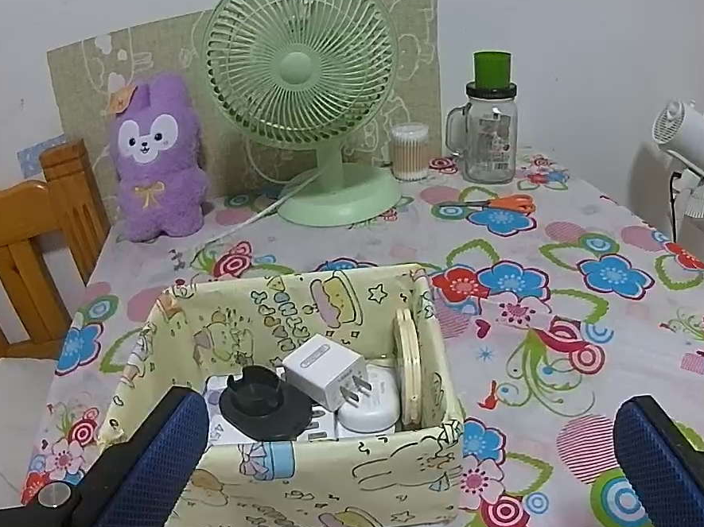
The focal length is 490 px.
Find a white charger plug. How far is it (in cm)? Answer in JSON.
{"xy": [322, 369], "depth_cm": 32.1}
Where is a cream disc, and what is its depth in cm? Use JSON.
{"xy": [406, 369], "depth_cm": 29.8}
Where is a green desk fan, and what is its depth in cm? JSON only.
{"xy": [299, 93], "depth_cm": 48.6}
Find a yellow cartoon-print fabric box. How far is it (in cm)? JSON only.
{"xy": [316, 478], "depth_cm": 22.1}
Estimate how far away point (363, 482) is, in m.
0.228
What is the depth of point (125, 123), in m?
0.570
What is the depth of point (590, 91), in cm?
84.6
